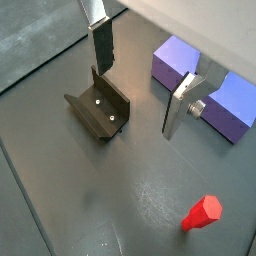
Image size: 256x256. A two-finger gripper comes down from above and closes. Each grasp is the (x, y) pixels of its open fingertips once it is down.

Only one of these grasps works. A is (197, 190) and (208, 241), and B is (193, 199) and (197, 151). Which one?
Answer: A

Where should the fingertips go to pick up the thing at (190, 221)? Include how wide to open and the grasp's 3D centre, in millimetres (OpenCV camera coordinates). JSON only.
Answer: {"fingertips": [[191, 193], [212, 237]], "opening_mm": 45, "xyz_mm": [102, 87, 206]}

